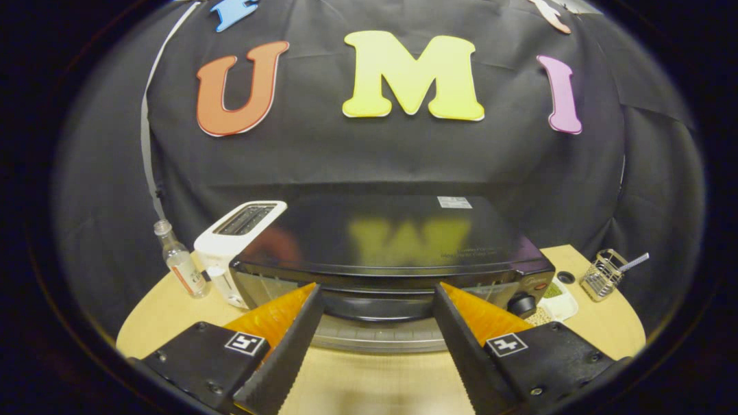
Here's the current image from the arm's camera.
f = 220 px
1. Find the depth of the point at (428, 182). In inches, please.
20.2 inches
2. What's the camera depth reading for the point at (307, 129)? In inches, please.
19.4 inches
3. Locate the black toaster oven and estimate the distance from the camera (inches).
(389, 248), 8.5 inches
